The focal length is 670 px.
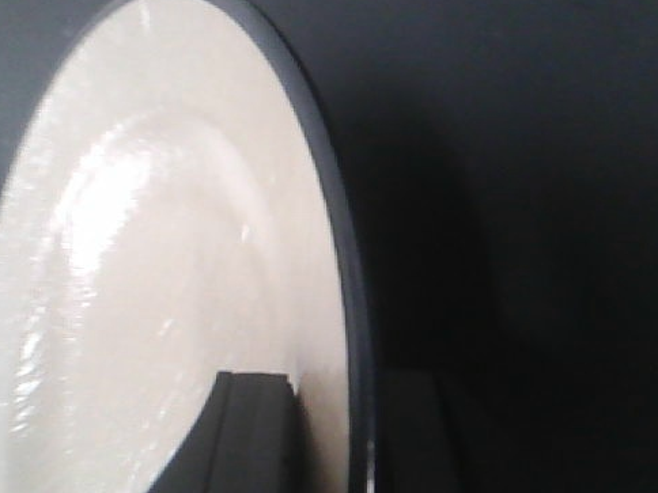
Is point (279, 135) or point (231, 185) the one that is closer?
point (279, 135)

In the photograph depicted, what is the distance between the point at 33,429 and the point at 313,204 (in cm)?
16.0

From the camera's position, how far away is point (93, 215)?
0.708ft

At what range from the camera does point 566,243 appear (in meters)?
0.152

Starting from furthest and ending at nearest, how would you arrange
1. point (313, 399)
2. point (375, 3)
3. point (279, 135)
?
point (375, 3), point (279, 135), point (313, 399)

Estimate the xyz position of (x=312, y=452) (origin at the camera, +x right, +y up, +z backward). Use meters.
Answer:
(-0.003, -0.031, -0.101)

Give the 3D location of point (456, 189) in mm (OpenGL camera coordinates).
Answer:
(33, 15, -173)

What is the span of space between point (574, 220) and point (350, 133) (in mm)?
75

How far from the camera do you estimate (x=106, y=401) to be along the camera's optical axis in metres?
0.208

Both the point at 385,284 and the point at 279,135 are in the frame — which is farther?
the point at 385,284

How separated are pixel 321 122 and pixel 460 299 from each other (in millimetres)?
68

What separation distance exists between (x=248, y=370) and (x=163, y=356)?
46mm

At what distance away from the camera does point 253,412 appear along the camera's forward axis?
0.098m

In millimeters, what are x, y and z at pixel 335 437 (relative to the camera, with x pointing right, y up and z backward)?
(1, -27, -96)

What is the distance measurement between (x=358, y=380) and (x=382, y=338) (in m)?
0.077

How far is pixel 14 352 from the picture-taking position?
0.235 m

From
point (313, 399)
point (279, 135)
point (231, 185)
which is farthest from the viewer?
point (231, 185)

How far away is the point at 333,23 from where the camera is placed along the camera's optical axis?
0.715 ft

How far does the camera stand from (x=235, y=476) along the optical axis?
0.084 metres

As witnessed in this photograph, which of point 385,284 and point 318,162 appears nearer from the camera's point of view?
point 318,162

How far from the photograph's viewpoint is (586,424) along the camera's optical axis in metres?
0.140

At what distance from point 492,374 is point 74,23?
0.970 feet

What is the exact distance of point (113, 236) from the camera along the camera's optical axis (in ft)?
0.692
